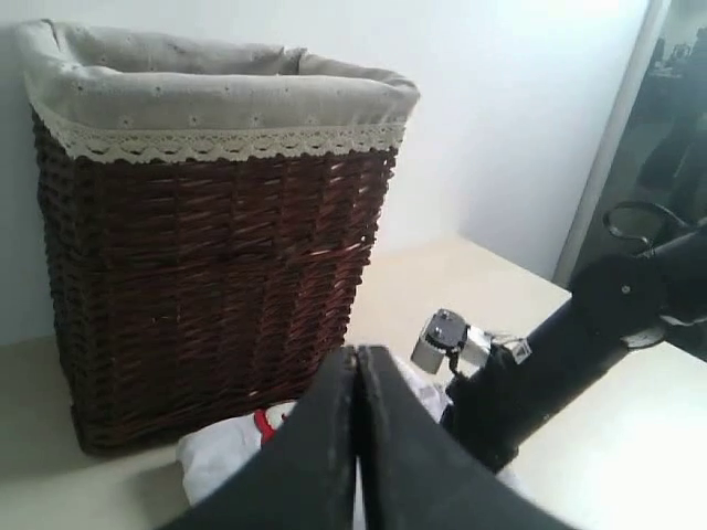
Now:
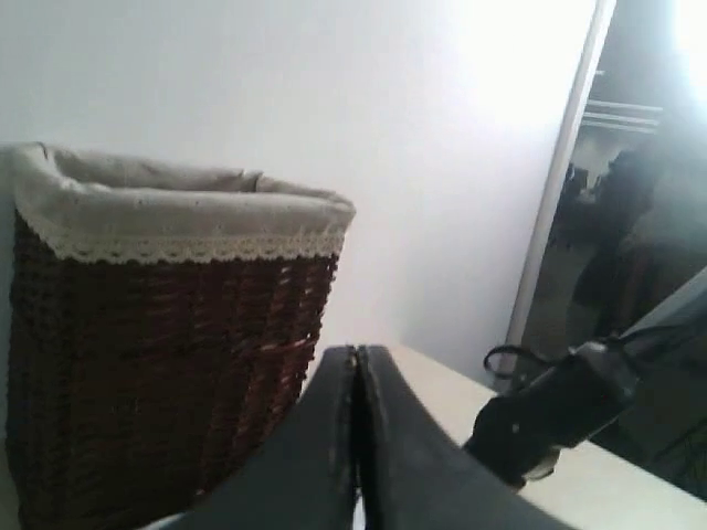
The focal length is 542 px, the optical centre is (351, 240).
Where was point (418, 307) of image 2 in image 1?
[479, 197]
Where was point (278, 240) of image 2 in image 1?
[327, 132]
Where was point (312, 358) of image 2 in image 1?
[367, 262]
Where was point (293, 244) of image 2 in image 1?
[344, 136]
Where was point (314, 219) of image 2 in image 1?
[369, 105]
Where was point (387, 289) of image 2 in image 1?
[446, 179]
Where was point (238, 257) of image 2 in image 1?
[280, 153]
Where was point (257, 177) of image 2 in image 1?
[300, 55]
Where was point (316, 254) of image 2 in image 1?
[372, 148]
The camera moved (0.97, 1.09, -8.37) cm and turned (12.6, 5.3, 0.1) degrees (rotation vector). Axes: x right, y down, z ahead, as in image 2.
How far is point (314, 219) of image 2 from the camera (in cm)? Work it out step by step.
In image 1: (369, 105)
Lens distortion: small
With the camera's turn undone = (369, 105) rotated by (-12.6, -5.3, -0.1) degrees = (319, 227)
Shift in y = 227 - 219 = 8 px, too small to triangulate
Estimated depth ≈ 56.5 cm
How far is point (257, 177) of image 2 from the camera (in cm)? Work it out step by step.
In image 1: (300, 55)
Lens distortion: small
With the camera's turn undone = (300, 55) rotated by (-12.6, -5.3, -0.1) degrees = (252, 179)
Shift in x = 252 - 257 = -5 px, too small to triangulate
Estimated depth ≈ 77.7 cm
